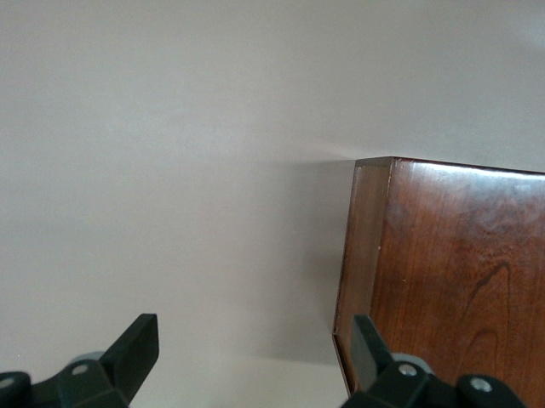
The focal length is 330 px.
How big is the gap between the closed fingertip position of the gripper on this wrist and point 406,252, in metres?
0.30

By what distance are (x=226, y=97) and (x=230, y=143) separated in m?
0.08

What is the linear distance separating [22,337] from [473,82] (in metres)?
1.00

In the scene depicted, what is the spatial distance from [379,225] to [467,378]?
0.33 metres

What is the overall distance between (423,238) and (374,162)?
0.433 feet

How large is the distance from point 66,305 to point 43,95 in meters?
0.41

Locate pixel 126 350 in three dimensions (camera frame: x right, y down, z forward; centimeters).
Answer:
(-5.6, 5.3, 12.2)

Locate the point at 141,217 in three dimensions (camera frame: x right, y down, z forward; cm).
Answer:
(-25.5, 1.8, 63.1)

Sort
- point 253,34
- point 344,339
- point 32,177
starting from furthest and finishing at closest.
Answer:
1. point 32,177
2. point 253,34
3. point 344,339

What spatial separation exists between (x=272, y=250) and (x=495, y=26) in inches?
21.98

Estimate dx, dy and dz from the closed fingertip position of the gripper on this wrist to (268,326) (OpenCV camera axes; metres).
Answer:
(-0.002, 0.173, 0.484)

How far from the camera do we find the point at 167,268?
64.1 cm

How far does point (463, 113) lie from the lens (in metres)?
0.59

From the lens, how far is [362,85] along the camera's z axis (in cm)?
58.8

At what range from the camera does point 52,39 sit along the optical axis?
23.43 inches

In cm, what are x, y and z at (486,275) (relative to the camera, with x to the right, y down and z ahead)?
(26.4, 8.5, 40.8)

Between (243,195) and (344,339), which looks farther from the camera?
(243,195)

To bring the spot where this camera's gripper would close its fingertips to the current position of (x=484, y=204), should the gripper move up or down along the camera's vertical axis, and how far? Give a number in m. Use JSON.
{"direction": "up", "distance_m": 0.066}

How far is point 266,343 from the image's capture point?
25.71 inches

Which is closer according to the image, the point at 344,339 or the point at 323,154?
the point at 344,339

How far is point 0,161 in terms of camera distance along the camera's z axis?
62.5cm

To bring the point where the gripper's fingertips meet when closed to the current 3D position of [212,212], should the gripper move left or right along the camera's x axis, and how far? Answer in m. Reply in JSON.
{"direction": "left", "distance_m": 0.108}

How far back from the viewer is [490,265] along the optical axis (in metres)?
0.41

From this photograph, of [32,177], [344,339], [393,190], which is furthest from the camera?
[32,177]

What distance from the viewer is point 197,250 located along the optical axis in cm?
63.5

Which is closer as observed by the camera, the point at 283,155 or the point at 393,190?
the point at 393,190

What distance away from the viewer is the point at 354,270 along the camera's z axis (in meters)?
0.52
